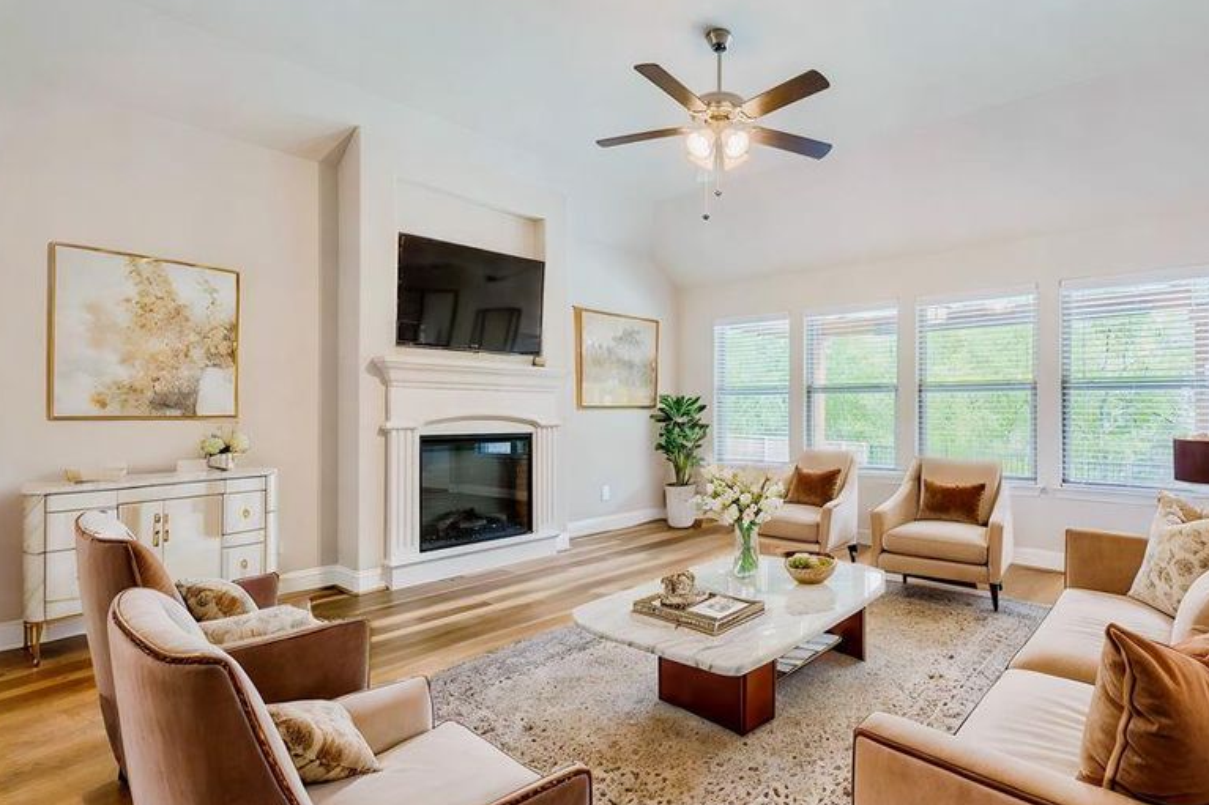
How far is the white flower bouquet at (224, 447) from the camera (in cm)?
382.4
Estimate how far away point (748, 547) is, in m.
3.092
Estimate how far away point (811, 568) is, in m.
3.090
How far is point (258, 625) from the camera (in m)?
1.832
